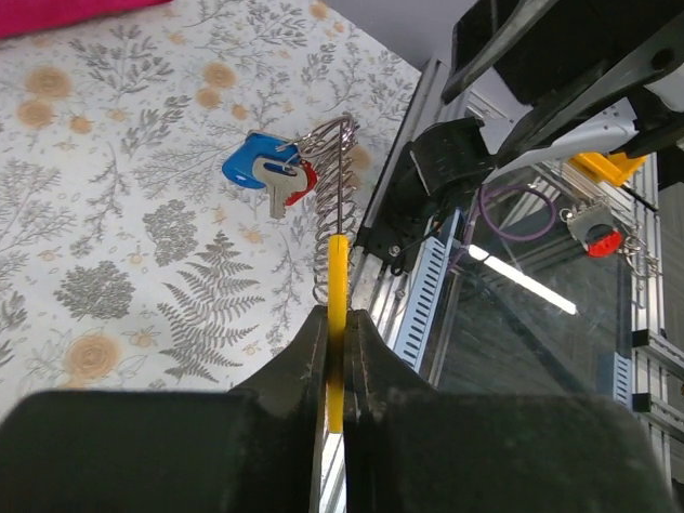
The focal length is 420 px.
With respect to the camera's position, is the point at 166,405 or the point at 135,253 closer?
the point at 166,405

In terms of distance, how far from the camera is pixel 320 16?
25.50 inches

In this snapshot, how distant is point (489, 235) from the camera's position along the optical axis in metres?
0.638

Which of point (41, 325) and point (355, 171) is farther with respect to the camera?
point (355, 171)

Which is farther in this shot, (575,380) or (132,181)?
(575,380)

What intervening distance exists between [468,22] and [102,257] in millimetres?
366

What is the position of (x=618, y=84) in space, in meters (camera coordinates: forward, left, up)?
(0.179, -0.119, 0.074)

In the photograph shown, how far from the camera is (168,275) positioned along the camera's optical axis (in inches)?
16.51

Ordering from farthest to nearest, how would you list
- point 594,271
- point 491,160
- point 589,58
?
point 594,271 → point 491,160 → point 589,58

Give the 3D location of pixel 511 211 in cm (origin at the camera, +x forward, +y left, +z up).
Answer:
(68.1, -27.5, 7.3)

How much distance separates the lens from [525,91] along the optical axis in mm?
227

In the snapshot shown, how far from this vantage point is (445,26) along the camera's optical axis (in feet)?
2.259

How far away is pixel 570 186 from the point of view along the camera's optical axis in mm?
778

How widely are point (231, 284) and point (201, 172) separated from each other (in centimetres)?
13.3

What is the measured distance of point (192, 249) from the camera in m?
0.438

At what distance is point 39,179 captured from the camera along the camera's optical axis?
1.315 ft

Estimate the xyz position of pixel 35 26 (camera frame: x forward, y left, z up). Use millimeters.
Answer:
(440, 319, 239)

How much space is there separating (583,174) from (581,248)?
0.568 ft

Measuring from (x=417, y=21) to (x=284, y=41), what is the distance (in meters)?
0.241

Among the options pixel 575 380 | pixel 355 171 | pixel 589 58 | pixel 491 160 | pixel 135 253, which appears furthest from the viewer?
pixel 575 380

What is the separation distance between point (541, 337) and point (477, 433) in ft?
2.138

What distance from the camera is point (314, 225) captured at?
0.511m

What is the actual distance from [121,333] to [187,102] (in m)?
0.277
